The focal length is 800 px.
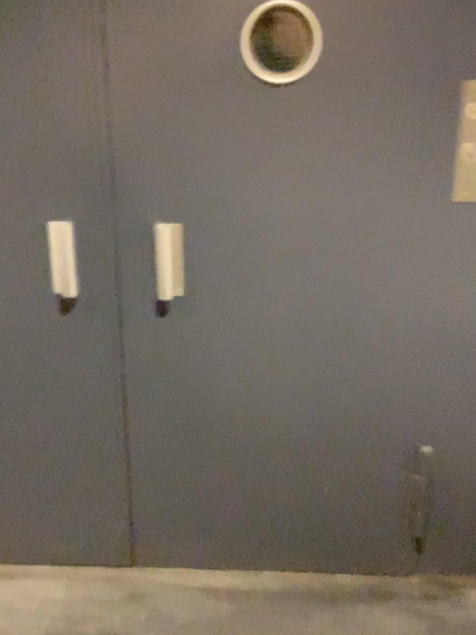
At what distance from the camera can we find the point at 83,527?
2489 millimetres

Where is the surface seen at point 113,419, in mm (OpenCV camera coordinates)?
(-373, 304, 2368)

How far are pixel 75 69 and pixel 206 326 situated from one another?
762 millimetres

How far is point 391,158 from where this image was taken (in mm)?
2108

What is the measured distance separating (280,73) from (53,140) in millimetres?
616

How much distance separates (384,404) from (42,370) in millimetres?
1005

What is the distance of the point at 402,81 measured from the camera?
2048 millimetres

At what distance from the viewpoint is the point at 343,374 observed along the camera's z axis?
2.30 meters

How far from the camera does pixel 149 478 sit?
243 centimetres

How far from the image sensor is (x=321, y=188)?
84.2 inches

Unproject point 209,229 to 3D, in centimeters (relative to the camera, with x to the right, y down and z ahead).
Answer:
(-8, -24, 218)

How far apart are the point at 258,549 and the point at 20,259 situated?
3.76 feet

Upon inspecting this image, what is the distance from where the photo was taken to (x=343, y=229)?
217 cm

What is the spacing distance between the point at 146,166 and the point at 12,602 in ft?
4.35

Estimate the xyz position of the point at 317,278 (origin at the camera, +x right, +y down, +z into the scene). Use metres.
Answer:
(0.22, -0.11, 2.21)

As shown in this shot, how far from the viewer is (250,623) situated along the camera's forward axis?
224cm

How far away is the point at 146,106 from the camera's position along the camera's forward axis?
6.84 ft

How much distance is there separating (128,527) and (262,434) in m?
0.53
